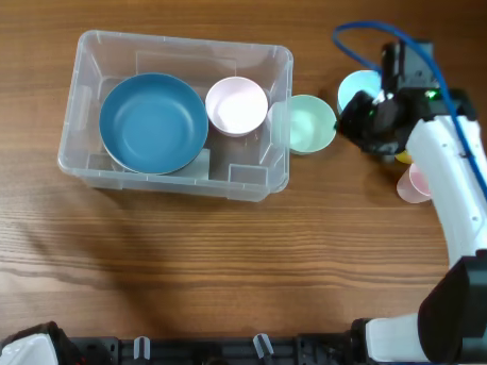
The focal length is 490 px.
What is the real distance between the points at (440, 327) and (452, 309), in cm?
3.0
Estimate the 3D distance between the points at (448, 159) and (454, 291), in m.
0.141
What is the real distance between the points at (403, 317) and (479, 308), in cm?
17.6
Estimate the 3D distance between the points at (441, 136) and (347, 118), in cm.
22.2
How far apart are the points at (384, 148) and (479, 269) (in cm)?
34.9
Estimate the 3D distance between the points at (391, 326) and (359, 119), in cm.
29.8
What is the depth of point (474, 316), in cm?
42.4
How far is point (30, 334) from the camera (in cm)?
67.3
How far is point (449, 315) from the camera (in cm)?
43.9
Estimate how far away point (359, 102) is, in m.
0.733
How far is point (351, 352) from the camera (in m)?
0.707
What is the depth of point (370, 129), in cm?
69.2
